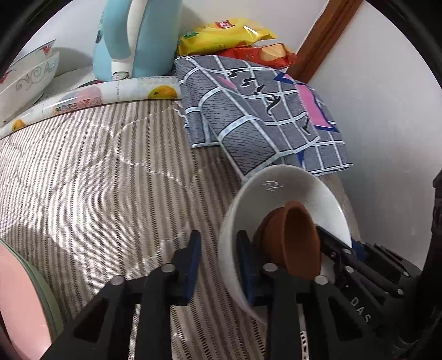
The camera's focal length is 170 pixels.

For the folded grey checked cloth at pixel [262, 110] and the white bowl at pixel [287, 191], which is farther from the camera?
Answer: the folded grey checked cloth
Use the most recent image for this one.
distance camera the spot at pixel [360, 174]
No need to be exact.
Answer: around 30 centimeters
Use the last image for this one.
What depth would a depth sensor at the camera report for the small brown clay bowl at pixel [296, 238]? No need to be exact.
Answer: around 13 centimeters
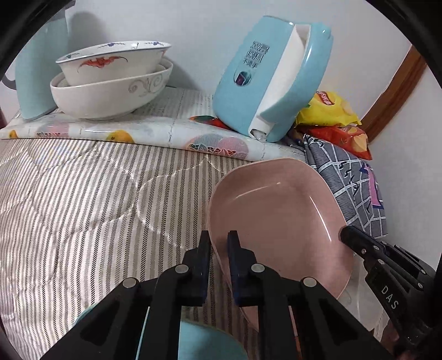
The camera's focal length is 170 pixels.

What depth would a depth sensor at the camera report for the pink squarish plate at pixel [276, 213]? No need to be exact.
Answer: around 16 centimeters
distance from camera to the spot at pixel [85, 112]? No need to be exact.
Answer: around 14 centimeters
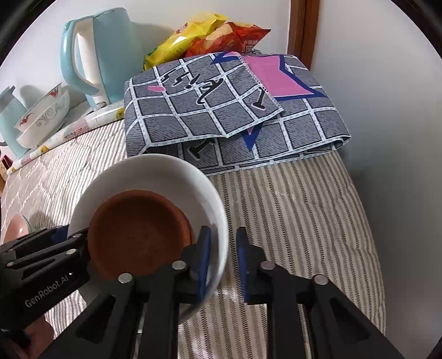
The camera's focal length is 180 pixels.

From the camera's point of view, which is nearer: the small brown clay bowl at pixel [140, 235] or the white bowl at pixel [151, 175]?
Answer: the small brown clay bowl
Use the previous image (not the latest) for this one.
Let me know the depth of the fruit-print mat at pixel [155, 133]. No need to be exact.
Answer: around 18 centimeters
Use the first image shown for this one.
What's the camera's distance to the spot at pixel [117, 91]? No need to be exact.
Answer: around 16 centimeters
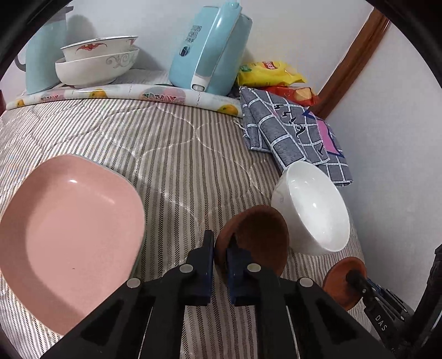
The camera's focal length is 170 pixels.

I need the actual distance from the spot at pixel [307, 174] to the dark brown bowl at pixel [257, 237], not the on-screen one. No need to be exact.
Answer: around 13 centimeters
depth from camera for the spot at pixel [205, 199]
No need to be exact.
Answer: around 19 centimeters
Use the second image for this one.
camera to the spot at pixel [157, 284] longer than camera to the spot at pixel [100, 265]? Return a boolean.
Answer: false
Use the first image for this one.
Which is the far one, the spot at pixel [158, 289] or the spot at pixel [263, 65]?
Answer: the spot at pixel [263, 65]
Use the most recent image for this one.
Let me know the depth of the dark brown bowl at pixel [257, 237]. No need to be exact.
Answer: around 13 centimeters
